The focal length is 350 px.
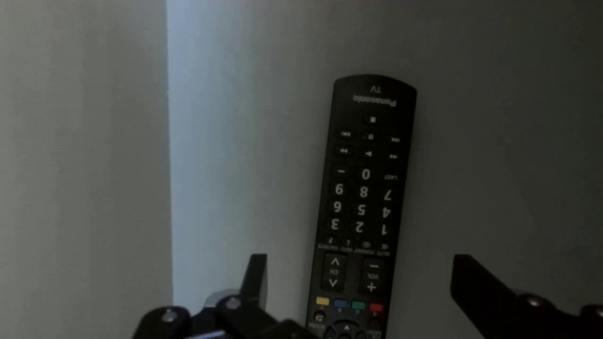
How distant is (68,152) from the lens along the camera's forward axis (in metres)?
0.202

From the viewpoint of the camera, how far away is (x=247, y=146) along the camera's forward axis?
0.737 feet

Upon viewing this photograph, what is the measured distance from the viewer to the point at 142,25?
19.0cm

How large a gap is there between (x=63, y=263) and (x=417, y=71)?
0.248m

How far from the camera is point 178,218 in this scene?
0.763 ft

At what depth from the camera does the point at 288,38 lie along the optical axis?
0.211 meters

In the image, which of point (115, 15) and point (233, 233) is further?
point (233, 233)

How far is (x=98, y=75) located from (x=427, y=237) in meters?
0.222

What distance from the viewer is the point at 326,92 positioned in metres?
0.216

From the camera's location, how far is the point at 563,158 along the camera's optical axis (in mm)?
212

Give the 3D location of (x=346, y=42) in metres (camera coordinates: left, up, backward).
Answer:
(-0.026, 0.078, -0.210)

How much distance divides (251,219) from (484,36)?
0.599 ft

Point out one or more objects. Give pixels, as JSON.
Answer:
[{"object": "remote", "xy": [362, 202]}]

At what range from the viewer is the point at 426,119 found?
0.216m

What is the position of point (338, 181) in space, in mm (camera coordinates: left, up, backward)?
(-21, -6, -206)

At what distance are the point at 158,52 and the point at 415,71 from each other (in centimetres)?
15.1
